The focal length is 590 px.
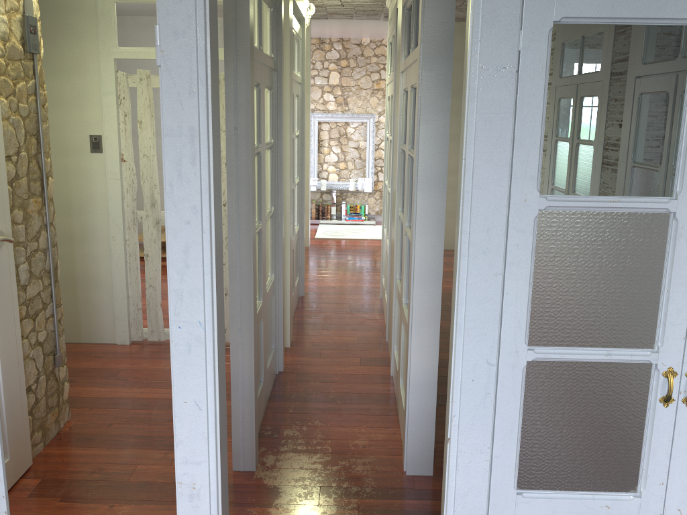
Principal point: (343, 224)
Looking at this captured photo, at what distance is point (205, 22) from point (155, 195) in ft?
10.4

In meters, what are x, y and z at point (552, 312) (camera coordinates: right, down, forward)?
(0.58, 0.24, 1.66)

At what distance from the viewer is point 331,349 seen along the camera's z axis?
4647 mm

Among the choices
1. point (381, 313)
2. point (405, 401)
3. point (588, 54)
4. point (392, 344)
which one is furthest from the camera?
point (381, 313)

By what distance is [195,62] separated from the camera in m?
1.52

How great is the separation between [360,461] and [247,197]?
1.54 m

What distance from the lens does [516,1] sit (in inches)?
58.3

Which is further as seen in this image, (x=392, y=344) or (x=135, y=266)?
(x=135, y=266)

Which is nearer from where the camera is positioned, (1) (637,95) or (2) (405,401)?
(1) (637,95)

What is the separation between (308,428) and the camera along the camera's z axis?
3.49 m

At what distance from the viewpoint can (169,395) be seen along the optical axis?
385cm

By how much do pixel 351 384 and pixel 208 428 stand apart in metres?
2.43

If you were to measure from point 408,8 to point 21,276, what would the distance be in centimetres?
264

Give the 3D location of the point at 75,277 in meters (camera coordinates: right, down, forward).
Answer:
(-2.08, 0.41, 4.60)

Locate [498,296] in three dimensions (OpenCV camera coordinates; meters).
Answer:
(0.42, 0.20, 1.62)

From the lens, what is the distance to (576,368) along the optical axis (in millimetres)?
1684

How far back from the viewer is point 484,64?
59.4 inches

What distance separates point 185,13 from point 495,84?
81 centimetres

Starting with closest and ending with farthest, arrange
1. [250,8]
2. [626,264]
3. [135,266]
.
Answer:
[626,264]
[250,8]
[135,266]

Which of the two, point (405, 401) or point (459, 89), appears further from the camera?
point (459, 89)

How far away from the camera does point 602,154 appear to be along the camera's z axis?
1.57 meters

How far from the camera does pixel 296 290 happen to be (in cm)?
555

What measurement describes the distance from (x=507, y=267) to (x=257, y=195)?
199cm
